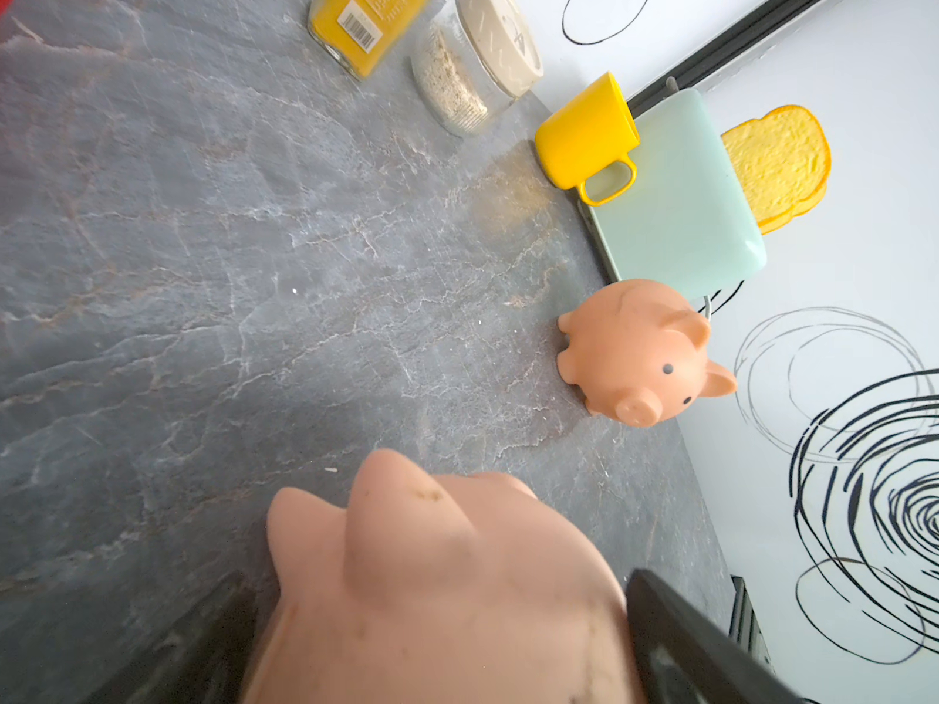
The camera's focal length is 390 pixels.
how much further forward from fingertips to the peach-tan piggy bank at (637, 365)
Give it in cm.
I'd say 19.3 centimeters.
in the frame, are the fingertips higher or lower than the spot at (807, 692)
The fingertips are higher in the frame.
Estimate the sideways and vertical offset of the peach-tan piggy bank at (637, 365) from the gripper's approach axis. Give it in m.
It's 0.148 meters right and 0.048 meters down.
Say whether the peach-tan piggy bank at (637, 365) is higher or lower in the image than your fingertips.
The peach-tan piggy bank at (637, 365) is higher in the image.
